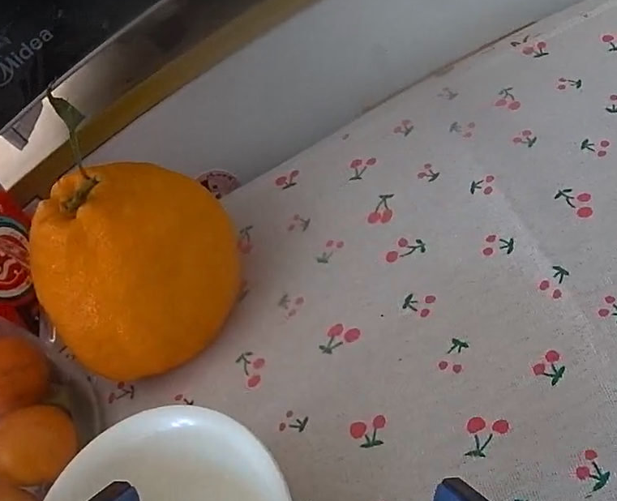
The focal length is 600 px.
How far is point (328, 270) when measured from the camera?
26.9cm

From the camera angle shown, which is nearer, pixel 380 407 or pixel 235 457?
pixel 235 457

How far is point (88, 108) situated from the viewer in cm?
34.2

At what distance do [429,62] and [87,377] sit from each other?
0.836 feet

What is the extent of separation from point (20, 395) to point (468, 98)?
257mm

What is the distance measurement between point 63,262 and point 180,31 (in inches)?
6.74

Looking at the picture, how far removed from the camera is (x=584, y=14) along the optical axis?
0.963 ft

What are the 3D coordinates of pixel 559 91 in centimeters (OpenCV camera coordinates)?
(12.0, -8.0, 26.8)

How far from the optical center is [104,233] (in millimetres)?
228

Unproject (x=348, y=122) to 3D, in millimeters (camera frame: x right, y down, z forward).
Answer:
(23, -76, 353)

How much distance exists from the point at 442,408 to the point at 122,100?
24.2 cm

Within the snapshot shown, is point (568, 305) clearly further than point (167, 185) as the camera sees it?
No

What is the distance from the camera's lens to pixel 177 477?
0.181 metres

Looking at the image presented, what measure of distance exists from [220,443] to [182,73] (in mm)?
222

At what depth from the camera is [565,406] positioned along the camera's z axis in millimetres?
175

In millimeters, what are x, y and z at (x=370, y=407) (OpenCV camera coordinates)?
(23, 56, 212)

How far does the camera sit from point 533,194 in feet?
0.776

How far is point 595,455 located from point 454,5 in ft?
0.829

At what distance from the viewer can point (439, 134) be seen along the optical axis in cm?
28.7

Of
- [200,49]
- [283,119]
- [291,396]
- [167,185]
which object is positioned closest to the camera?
[291,396]

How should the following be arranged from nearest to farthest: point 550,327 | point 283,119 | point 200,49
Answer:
1. point 550,327
2. point 200,49
3. point 283,119

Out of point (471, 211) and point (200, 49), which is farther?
point (200, 49)

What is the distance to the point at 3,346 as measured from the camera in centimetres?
24.8
